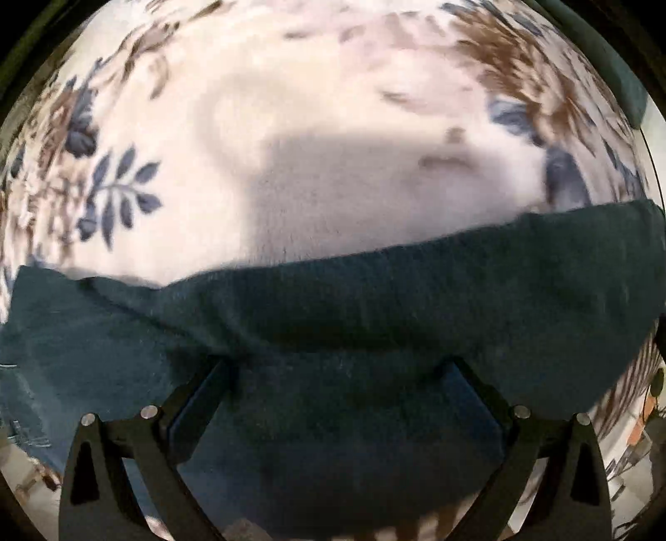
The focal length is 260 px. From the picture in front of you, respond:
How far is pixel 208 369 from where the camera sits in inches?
3.68

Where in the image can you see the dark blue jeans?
[354, 325]

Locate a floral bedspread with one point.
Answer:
[291,146]
